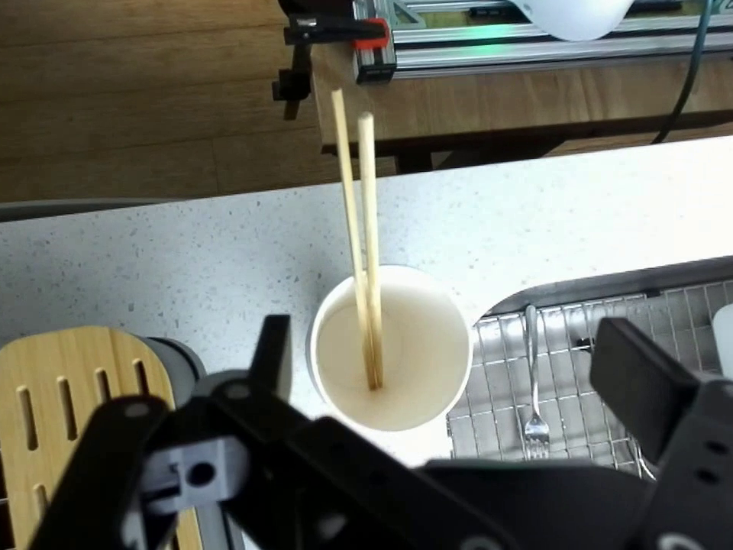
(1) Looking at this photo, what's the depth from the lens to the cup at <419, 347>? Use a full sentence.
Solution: The cup at <419, 347> appears at a camera distance of 37.1 cm.
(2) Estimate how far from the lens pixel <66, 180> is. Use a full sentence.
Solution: Looking through the camera, pixel <66, 180> is about 125.2 cm away.
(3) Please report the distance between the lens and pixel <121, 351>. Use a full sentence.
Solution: The camera sees pixel <121, 351> at a depth of 20.4 cm.
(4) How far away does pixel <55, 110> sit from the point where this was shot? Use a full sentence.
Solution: Pixel <55, 110> lies at roughly 126.8 cm from the camera.
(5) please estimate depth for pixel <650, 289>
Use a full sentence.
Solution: The picture puts pixel <650, 289> at a depth of 70.9 cm.
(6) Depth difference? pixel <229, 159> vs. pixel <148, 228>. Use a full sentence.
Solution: The camera's distance to pixel <229, 159> is greater than its distance to pixel <148, 228> by 93.2 cm.
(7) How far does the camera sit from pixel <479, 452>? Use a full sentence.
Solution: Pixel <479, 452> appears at a camera distance of 64.6 cm.
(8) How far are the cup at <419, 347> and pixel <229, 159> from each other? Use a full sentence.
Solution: The vector from the cup at <419, 347> to pixel <229, 159> has a length of 107.3 cm.
